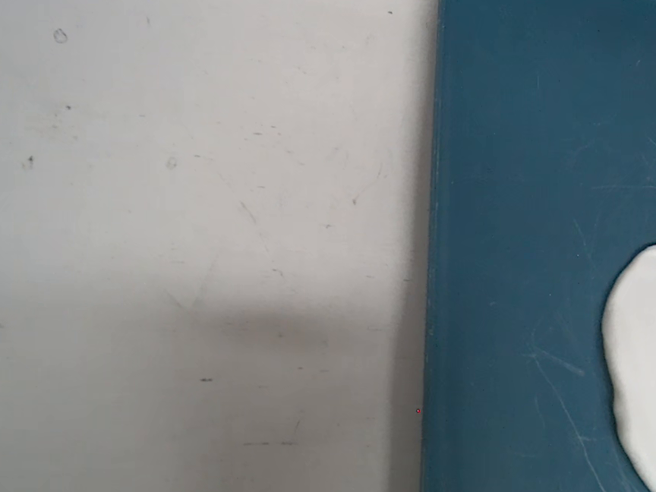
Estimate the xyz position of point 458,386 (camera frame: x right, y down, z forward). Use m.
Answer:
(0.045, 0.045, 0.168)

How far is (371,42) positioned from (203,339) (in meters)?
0.131

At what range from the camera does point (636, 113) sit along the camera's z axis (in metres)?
0.215

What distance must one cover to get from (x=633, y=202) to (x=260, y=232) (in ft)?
0.499

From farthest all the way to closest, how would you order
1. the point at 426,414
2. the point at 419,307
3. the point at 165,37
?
the point at 165,37 > the point at 419,307 > the point at 426,414

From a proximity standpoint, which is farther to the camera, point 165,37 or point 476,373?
point 165,37

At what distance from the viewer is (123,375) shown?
0.170 m

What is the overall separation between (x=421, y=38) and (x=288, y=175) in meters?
0.085

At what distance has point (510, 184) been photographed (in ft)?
0.647

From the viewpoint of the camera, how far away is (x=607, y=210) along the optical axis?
19.6 centimetres

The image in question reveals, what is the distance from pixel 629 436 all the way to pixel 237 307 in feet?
0.469

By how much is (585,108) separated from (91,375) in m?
0.211

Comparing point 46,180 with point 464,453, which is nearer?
point 464,453

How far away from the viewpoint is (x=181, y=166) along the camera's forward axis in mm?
195

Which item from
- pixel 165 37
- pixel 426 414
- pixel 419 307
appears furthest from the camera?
pixel 165 37

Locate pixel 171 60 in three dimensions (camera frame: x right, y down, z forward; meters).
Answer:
(-0.055, -0.063, 0.210)

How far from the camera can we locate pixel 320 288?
0.183 metres

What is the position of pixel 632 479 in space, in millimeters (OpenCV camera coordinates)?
(107, 77, 159)

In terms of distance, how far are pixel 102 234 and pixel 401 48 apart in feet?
0.438

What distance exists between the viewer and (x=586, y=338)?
0.177 m

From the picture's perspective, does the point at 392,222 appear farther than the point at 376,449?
Yes

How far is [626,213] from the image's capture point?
197mm

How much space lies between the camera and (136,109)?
201mm
